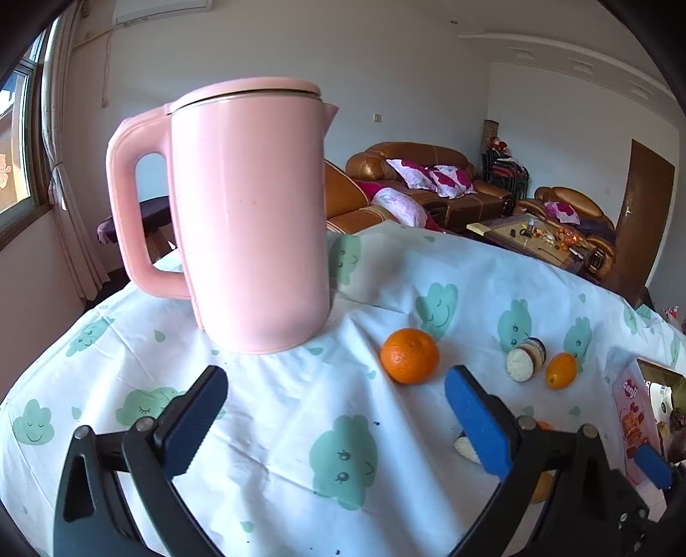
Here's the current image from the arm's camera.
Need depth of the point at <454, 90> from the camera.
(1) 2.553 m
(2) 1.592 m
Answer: (1) 2.553 m
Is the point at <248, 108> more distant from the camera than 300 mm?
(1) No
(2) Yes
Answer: (1) No
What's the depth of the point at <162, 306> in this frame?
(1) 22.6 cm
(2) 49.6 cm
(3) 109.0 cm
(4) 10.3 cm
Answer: (1) 22.6 cm
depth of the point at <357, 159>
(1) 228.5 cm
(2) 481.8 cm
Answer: (1) 228.5 cm
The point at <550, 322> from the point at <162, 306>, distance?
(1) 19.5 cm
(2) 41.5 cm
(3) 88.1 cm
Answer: (2) 41.5 cm
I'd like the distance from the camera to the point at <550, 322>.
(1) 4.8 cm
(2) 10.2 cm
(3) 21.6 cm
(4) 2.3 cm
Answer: (3) 21.6 cm
